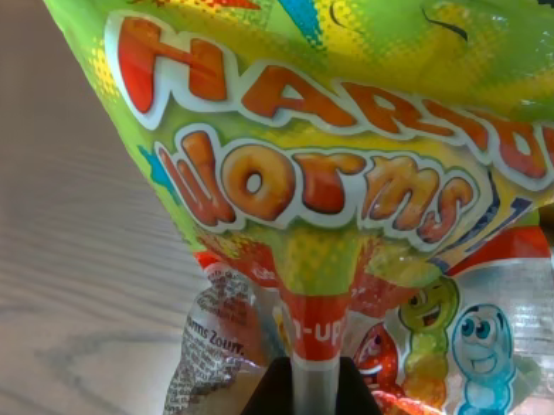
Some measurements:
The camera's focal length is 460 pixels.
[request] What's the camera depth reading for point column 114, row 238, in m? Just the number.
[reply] 0.27
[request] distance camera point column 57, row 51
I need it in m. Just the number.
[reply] 0.26
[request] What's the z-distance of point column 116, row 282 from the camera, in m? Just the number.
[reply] 0.28
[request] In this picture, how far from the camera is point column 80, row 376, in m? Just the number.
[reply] 0.30
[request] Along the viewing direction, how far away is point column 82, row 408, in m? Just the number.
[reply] 0.30
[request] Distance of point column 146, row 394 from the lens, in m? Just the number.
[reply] 0.29
